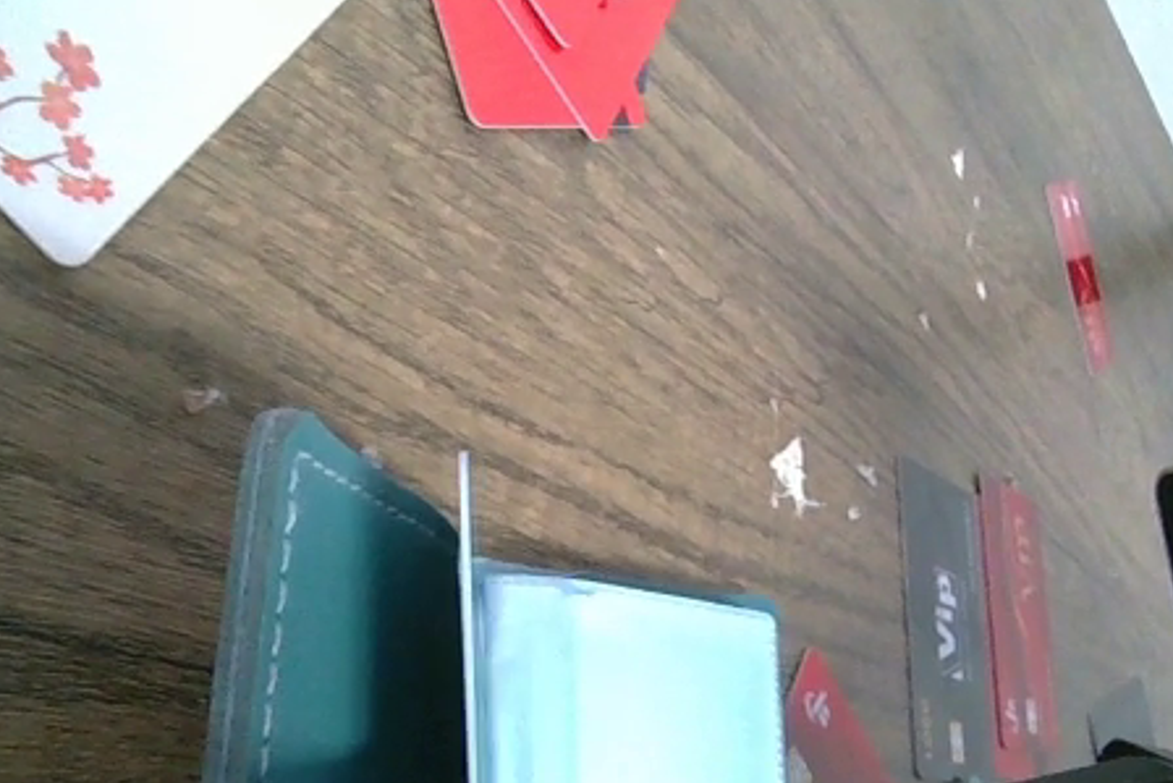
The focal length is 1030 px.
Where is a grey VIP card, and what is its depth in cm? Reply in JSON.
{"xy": [951, 716], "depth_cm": 27.5}
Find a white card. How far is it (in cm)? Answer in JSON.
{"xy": [74, 58], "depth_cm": 11.4}
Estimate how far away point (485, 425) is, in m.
0.158
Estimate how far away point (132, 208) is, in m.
0.117
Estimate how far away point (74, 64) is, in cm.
11.4
